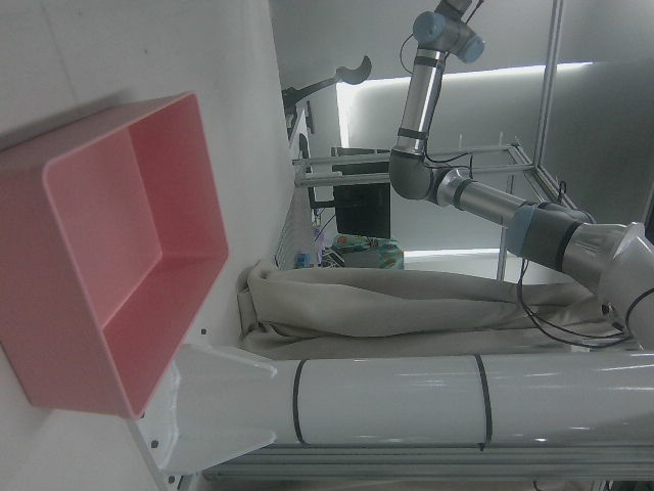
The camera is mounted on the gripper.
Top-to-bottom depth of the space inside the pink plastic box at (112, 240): 0.099 m
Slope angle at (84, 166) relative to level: 1 degree
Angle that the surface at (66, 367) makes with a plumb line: 2 degrees
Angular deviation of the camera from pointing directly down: 83 degrees
